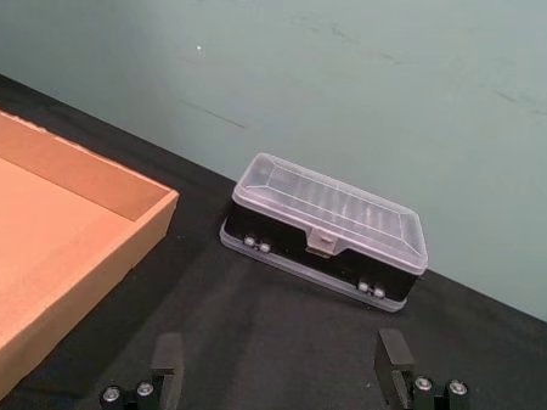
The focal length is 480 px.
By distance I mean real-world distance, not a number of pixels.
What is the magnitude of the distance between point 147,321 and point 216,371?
51 mm

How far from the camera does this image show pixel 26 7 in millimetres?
768

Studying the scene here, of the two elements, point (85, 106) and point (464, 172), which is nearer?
point (464, 172)

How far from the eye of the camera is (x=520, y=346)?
0.406 metres

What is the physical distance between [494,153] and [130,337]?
555 millimetres

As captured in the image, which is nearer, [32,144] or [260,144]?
[32,144]

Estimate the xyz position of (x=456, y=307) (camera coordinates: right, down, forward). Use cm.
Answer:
(15.5, 8.7, 42.0)

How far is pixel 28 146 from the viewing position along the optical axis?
35.9 centimetres

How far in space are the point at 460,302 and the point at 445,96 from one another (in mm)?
319

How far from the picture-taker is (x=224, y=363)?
11.06 inches

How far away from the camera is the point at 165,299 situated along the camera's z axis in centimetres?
30.8

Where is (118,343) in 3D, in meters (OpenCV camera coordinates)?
(-0.087, 0.077, 0.265)

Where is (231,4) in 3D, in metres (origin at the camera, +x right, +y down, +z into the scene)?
(-0.060, -0.287, 0.671)

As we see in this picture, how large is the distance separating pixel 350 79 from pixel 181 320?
0.474m

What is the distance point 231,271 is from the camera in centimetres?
35.6

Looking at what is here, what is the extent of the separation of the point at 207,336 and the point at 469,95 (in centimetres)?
50.2

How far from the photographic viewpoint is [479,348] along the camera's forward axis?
382mm

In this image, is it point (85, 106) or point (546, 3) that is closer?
point (546, 3)

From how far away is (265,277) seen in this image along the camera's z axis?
0.363 meters

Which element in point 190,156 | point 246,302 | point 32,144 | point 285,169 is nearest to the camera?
point 246,302

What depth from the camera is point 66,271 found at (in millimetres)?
293

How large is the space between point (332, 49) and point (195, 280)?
44.1 cm

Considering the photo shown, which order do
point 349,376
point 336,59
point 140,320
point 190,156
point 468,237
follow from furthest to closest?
point 190,156 > point 468,237 > point 336,59 > point 349,376 > point 140,320
